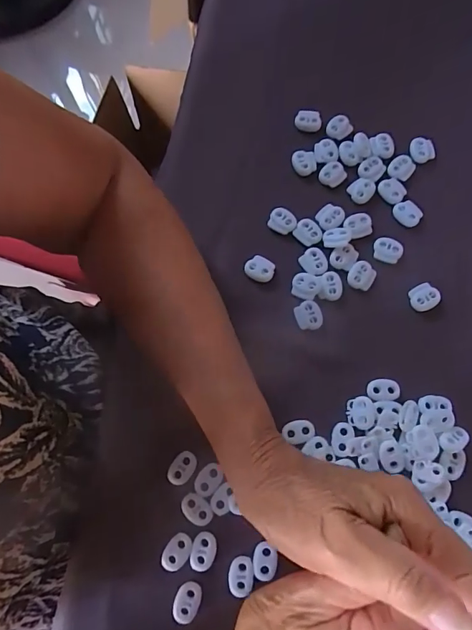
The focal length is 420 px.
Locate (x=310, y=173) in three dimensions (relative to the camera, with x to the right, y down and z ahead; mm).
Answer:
(63, -117, 356)

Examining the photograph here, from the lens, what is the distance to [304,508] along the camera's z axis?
0.19 meters

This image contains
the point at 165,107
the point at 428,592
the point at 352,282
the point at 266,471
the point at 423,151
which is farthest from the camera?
the point at 165,107

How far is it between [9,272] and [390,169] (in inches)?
13.72

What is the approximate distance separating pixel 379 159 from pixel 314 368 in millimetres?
185

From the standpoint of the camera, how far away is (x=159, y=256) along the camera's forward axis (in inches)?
10.74

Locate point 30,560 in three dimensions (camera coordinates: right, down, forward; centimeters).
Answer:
(-12.2, 14.6, 25.3)

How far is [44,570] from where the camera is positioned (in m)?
0.28

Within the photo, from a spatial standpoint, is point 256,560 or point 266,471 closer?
point 266,471

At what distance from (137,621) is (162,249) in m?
0.23

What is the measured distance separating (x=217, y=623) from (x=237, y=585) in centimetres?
2.4

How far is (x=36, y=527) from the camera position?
0.837 ft

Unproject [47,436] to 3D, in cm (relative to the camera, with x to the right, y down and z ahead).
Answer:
(-11.2, 7.3, 25.9)

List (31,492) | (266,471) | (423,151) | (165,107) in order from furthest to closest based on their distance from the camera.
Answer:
(165,107)
(423,151)
(31,492)
(266,471)

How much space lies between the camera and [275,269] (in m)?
0.33

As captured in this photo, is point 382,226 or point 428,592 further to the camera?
point 382,226

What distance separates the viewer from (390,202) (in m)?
0.34

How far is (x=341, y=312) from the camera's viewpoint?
312 millimetres

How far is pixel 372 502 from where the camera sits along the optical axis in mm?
184

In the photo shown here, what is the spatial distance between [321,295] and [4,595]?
27.0cm

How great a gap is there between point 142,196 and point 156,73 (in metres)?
0.54

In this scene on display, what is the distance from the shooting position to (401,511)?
0.18 m
